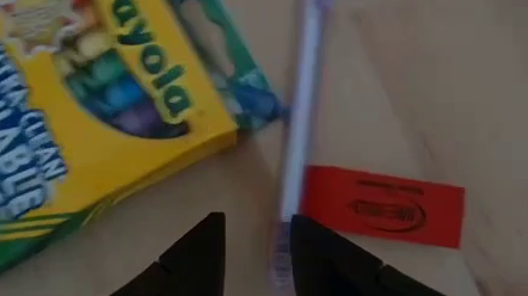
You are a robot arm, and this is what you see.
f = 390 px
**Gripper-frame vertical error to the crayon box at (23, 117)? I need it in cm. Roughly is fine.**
3 cm up

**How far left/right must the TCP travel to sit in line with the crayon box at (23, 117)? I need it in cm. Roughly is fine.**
7 cm to the left

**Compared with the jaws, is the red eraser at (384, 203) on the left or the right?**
Right

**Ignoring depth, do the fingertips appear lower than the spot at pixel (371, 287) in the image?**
No

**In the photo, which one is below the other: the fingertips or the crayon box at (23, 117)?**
The fingertips

